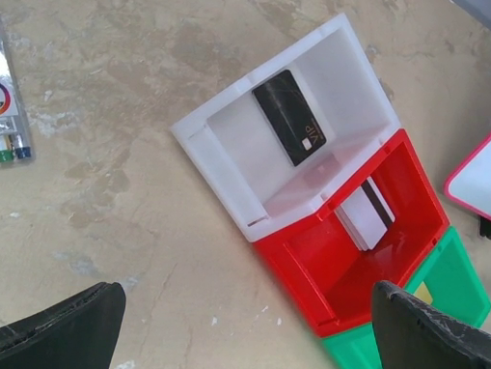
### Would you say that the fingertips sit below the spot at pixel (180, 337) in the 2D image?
No

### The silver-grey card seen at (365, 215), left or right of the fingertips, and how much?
0.115 metres right

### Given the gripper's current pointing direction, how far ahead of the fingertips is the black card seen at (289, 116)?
0.281 metres

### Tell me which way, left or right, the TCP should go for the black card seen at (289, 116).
Right

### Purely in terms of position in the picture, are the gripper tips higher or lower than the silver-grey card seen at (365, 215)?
Lower

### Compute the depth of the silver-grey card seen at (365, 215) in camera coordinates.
0.452 metres

